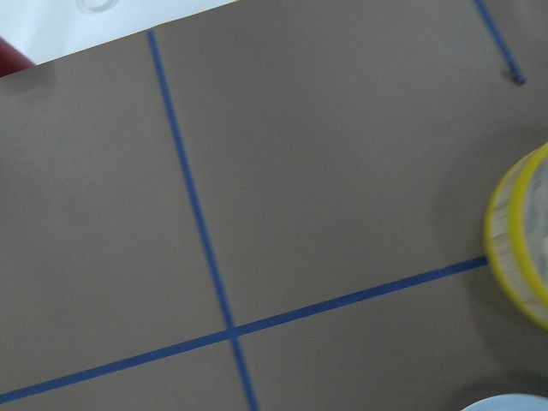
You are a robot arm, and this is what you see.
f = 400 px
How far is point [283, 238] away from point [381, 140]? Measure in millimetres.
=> 159 mm
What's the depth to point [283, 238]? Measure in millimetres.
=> 448 mm
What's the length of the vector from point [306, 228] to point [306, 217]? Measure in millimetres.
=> 13 mm
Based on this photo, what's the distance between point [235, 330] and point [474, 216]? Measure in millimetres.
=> 288 mm
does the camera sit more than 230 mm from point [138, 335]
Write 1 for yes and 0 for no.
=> 1
